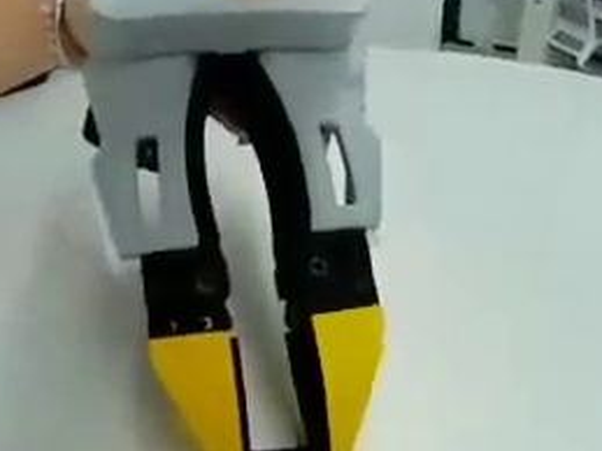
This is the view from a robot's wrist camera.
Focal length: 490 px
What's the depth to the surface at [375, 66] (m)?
0.483 meters
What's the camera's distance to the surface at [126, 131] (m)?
0.111 meters
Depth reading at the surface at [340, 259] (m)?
0.125 meters
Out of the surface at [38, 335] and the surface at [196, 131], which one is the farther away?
The surface at [38, 335]
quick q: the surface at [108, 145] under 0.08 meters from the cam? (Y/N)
N
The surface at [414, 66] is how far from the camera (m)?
0.497 meters
